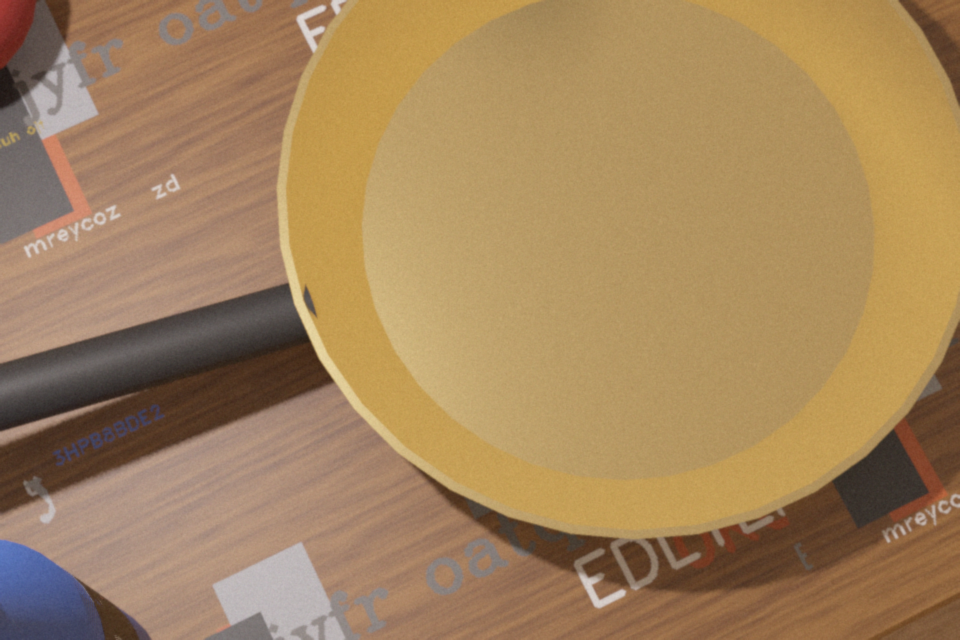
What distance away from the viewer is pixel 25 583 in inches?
20.25

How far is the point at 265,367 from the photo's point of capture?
69.5 centimetres

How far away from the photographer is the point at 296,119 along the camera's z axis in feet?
2.205

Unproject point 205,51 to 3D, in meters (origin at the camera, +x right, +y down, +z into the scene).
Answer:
(-0.102, -0.100, 0.727)

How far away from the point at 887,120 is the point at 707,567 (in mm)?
173

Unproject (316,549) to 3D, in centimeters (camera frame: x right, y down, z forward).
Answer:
(-5.7, 8.0, 67.9)

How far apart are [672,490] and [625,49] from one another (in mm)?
169

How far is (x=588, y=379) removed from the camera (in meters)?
0.691

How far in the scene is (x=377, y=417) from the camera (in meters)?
0.646

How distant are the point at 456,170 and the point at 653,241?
0.250 ft

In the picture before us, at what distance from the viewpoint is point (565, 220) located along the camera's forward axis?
707 millimetres

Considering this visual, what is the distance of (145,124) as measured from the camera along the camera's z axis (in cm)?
71.9

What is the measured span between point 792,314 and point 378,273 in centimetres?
14.9

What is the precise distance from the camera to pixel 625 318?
69.7cm

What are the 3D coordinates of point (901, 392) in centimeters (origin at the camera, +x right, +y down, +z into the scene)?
(14.1, 2.4, 65.3)

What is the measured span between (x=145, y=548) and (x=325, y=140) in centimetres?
15.6

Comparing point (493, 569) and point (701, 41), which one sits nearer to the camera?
point (493, 569)

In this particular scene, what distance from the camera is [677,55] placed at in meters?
0.724

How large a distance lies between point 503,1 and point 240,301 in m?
0.159
